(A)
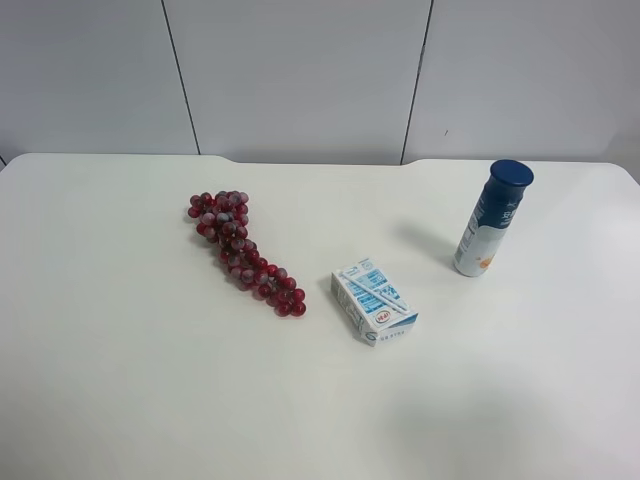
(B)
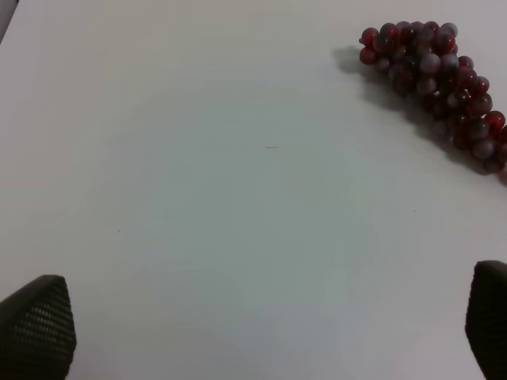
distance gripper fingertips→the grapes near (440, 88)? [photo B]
0.387 m
